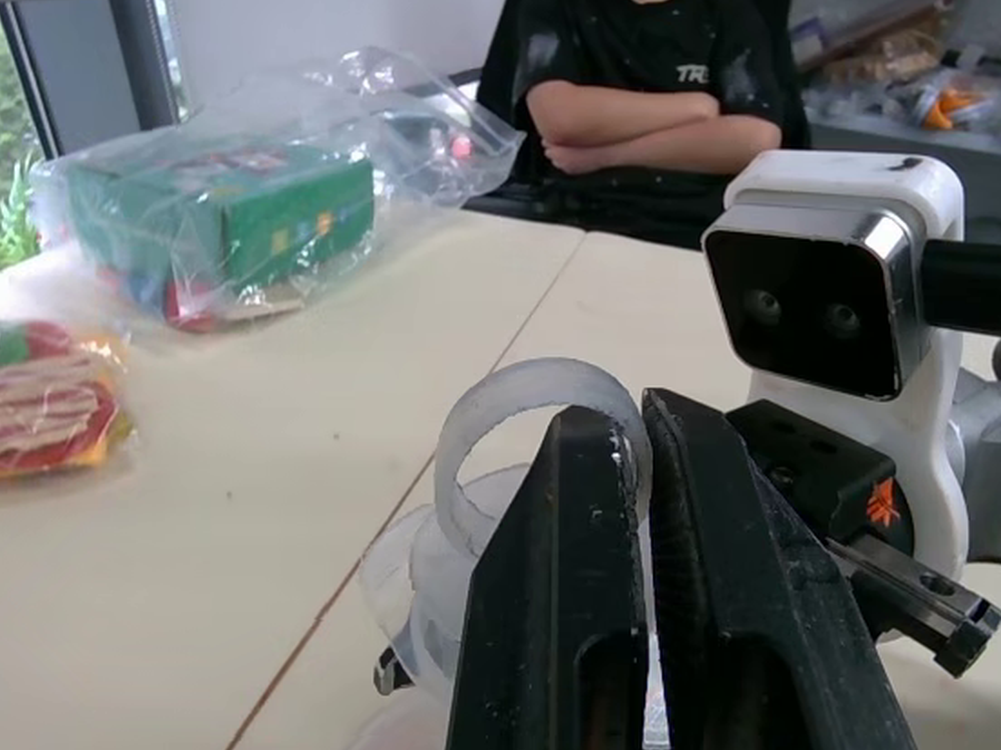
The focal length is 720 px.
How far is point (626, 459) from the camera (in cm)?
8.1
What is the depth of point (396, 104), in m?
0.601
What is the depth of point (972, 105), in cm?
132.4
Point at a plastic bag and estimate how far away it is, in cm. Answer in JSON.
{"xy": [218, 218], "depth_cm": 43.2}
